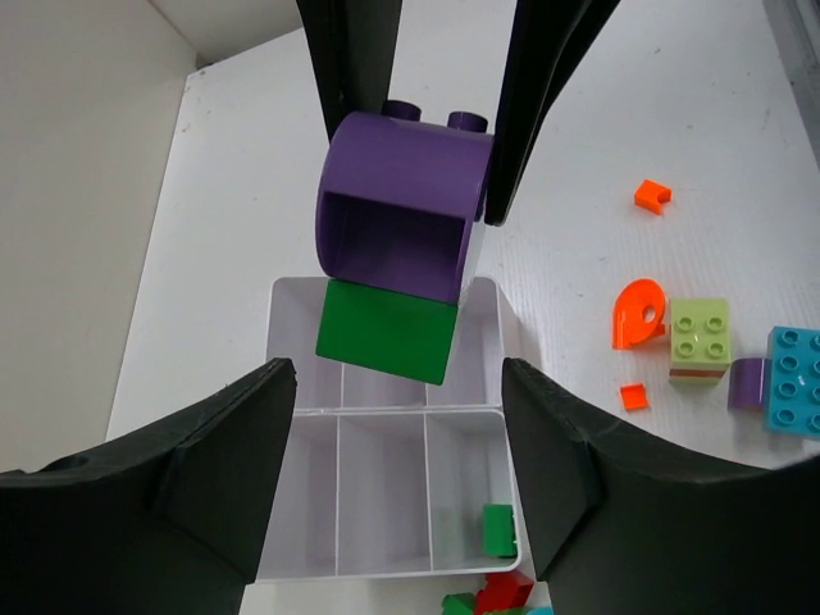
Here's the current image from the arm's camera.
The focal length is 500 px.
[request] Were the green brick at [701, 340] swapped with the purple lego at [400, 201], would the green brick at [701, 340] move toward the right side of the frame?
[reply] No.
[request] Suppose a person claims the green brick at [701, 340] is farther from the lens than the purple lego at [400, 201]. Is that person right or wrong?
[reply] Right.
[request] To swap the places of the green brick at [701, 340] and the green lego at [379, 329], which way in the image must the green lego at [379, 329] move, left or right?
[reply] Right.
